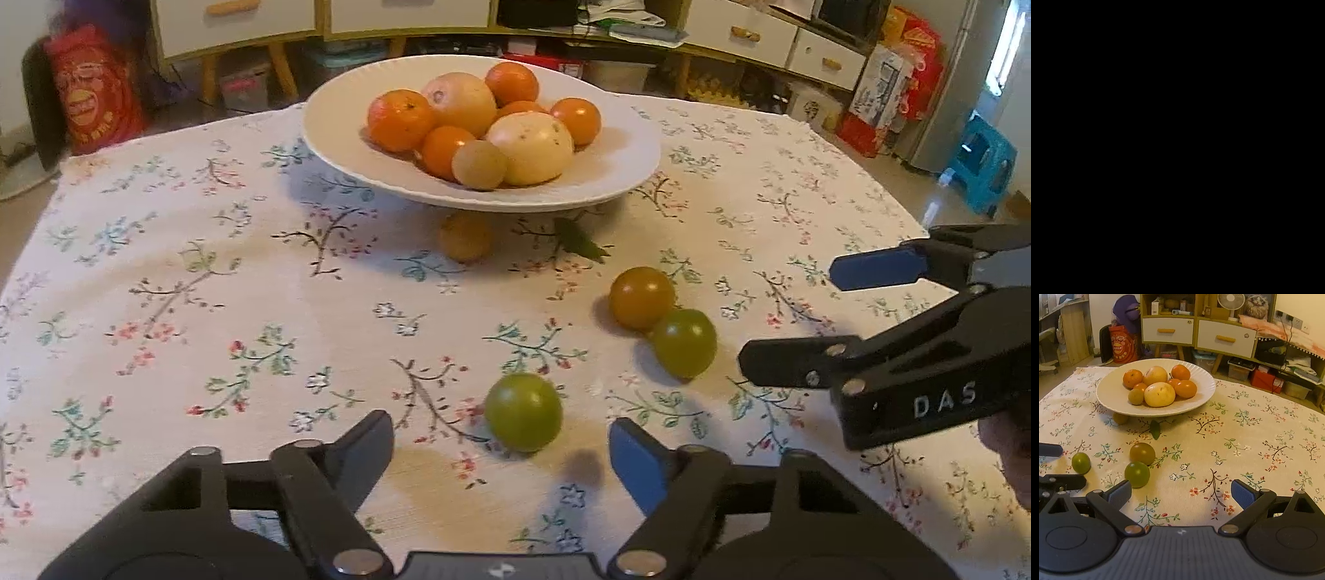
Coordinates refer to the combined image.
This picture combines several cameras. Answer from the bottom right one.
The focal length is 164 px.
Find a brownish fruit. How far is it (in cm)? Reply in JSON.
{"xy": [1142, 453], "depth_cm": 18.9}
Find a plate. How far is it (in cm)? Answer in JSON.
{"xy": [1110, 397], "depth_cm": 24.4}
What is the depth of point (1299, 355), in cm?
75.5
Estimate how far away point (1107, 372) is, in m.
0.372
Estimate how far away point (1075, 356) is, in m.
1.269
